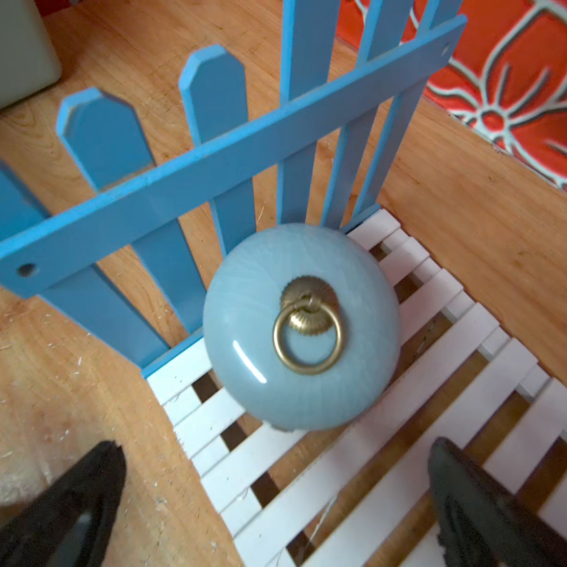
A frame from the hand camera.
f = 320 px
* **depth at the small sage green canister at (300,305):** 11.4 cm.
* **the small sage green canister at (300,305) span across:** 7.7 cm.
